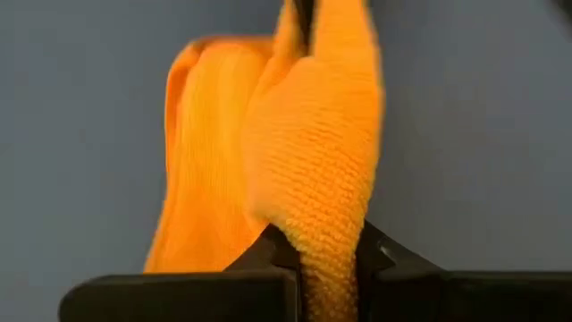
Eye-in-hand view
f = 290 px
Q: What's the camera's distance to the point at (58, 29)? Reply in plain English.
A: Looking through the camera, the point at (58, 29) is about 14.3 cm away.
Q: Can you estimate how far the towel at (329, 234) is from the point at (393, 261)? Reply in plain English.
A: Measured point to point, the point at (393, 261) and the towel at (329, 234) are 1.7 cm apart.
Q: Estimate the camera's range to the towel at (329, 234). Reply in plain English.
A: The range from the camera to the towel at (329, 234) is 7.3 cm.
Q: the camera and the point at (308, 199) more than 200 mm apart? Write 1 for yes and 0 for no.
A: 0
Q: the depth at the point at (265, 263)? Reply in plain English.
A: The point at (265, 263) is at a depth of 6.1 cm.
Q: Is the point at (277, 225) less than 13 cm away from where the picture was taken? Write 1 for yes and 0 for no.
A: 1
